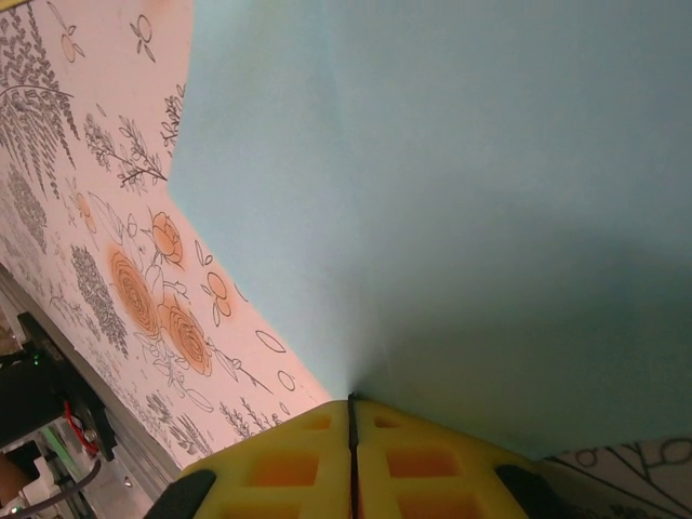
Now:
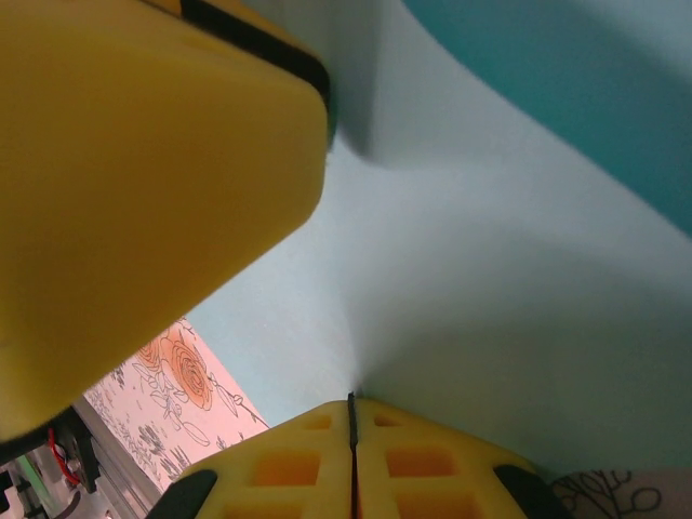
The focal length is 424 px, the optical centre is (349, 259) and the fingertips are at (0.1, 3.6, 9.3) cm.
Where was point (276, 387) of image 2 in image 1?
[273, 349]
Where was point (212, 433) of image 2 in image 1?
[214, 398]
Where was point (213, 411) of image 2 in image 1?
[214, 376]
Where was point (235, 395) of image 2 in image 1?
[233, 359]
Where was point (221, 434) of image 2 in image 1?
[223, 399]
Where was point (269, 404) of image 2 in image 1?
[268, 367]
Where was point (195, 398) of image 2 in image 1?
[195, 364]
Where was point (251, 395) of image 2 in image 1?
[249, 358]
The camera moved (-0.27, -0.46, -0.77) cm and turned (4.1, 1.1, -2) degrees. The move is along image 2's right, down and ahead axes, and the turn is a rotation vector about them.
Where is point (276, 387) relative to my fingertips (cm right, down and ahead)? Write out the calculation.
In image 1: (273, 349)
Lens distortion: small
Without the rotation = (273, 349) rotated by (-4.1, -1.1, 2) degrees = (259, 379)
Shift in x = 259 - 276 = -17 px
Pixels from centre = 259 - 349 = -90 px
Depth = (focal length * move right - pixels from centre * move ahead) / shift = (424 * (-0.27) - (-90) * (-0.77)) / (-17) = (-114.48 - 69.3) / (-17) = -183.78 / (-17) = 10.8 cm
Right of the camera = (x - centre x) * depth / focal length = (276 - 349) * 10.8 / 424 = -1.9 cm
Down from the camera = (y - centre y) * depth / focal length = (387 - 259) * 10.8 / 424 = 3.3 cm
From the fingertips = (right, down, depth) - fingertips = (-1.9, 3.3, 10.8) - (0.1, 3.6, 9.3) = (-2.0, -0.3, 1.5) cm
Between the fingers? maybe
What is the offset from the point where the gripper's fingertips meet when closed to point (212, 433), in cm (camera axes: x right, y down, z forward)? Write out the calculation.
In image 1: (214, 398)
Lens distortion: small
Without the rotation = (214, 398) rotated by (-4.1, -1.1, 2) degrees = (196, 428)
Shift in x = 196 - 212 = -16 px
Pixels from centre = 196 - 349 = -153 px
Depth = (focal length * move right - pixels from centre * move ahead) / shift = (424 * (-0.27) - (-153) * (-0.77)) / (-16) = (-114.48 - 117.81) / (-16) = -232.29 / (-16) = 14.5 cm
Right of the camera = (x - centre x) * depth / focal length = (212 - 349) * 14.5 / 424 = -4.7 cm
Down from the camera = (y - centre y) * depth / focal length = (433 - 259) * 14.5 / 424 = 6.0 cm
From the fingertips = (right, down, depth) - fingertips = (-4.7, 6.0, 14.5) - (0.1, 3.6, 9.3) = (-4.8, 2.4, 5.2) cm
Between the fingers? no
